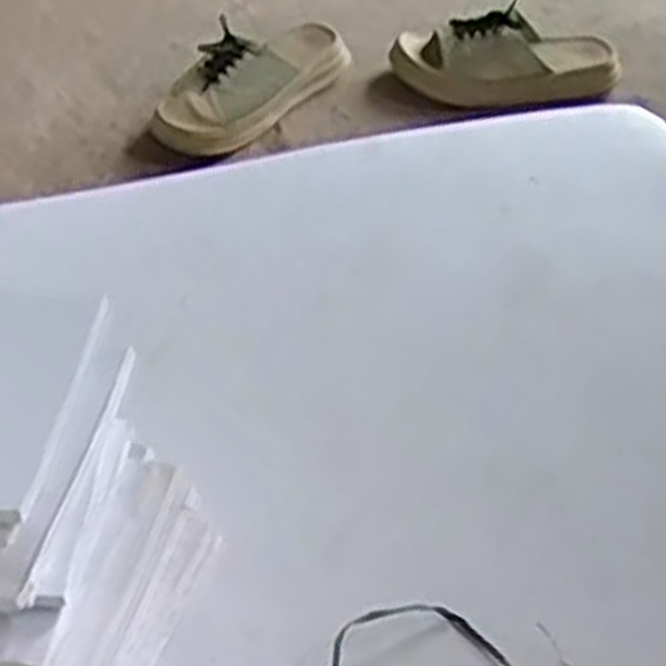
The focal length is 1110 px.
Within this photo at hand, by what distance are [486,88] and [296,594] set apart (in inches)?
26.07

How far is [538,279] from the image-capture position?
83.7 cm

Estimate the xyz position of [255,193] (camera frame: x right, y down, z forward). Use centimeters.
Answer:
(-6.2, -11.2, 91.0)

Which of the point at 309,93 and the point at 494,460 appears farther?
the point at 309,93

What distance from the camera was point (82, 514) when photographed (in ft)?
1.887

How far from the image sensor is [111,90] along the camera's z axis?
1221mm

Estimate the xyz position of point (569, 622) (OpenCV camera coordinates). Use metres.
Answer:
(0.143, 0.175, 0.659)

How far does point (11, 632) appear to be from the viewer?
1.739ft

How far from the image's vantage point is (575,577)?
0.676 m

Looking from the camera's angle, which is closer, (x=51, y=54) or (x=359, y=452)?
(x=359, y=452)

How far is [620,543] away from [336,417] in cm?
21.3

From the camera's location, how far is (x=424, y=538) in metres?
0.709

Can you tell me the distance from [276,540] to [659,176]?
47.8cm

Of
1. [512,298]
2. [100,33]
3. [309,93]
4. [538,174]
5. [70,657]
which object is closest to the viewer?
[70,657]

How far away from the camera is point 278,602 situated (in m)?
0.674

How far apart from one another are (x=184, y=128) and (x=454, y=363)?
1.523 feet

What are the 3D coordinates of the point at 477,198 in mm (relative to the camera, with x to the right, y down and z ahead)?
(122, -114, 937)

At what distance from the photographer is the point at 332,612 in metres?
0.660

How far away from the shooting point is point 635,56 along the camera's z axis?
1.238 meters

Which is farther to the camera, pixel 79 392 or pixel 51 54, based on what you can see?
pixel 51 54

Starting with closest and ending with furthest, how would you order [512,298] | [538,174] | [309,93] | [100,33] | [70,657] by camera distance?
[70,657] < [512,298] < [538,174] < [309,93] < [100,33]

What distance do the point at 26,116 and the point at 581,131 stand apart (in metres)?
0.576

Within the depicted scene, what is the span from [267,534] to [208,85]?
55.5 cm
